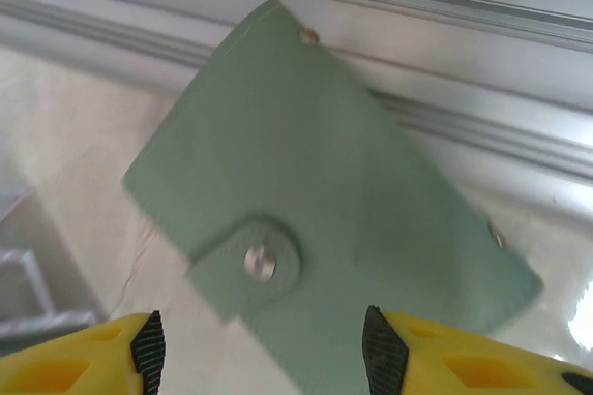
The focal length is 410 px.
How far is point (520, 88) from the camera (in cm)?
10.7
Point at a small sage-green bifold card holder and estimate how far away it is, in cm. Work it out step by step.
Position in the image: (345, 231)
Opposite edges: (220, 315), (410, 141)
Size in pixels = sqrt((410 - 220)**2 + (315 - 141)**2) = 258 px
Physical size ~ 7.8 cm
Depth = focal length * physical size / size in pixels = 410 * 7.8 / 258 = 12.4 cm
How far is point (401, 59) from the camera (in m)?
0.118
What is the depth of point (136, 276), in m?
0.165
